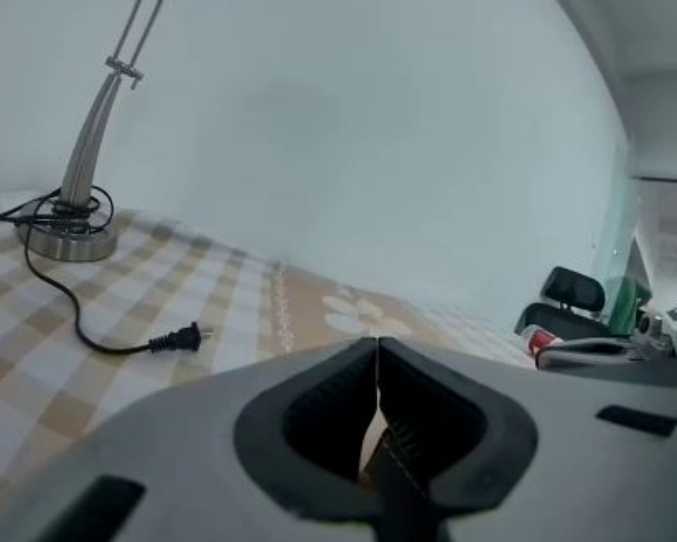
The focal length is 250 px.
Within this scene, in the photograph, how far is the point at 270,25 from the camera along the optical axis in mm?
377

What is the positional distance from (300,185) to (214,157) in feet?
0.626

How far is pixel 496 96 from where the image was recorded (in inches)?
23.09

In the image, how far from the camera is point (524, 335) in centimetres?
54.9

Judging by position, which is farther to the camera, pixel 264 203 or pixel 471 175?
pixel 471 175

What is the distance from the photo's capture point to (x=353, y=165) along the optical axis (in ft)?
1.774

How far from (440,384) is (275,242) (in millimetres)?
517

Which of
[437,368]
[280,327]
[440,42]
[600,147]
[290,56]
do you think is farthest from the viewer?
[600,147]

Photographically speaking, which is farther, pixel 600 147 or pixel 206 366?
pixel 600 147

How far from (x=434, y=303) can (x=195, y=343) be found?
25.78 inches

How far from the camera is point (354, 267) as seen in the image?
2.064 feet

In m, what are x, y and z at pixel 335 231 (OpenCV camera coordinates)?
(-0.009, -0.093, 0.583)

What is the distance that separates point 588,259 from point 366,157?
167.4 cm

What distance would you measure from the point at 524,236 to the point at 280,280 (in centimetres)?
92.3

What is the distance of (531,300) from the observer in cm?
97.4

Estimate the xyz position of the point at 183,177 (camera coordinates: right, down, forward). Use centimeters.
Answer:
(-32.4, -17.8, 45.2)

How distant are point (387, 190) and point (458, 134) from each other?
0.295 meters

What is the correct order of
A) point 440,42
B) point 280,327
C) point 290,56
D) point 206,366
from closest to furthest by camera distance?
point 206,366, point 280,327, point 290,56, point 440,42

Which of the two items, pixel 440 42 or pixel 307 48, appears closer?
pixel 307 48

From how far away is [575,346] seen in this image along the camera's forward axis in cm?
19.0

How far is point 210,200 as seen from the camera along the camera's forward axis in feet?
1.584

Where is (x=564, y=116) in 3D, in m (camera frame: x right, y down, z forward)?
(1.051, -0.681, 0.719)

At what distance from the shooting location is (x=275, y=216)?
53.2 cm
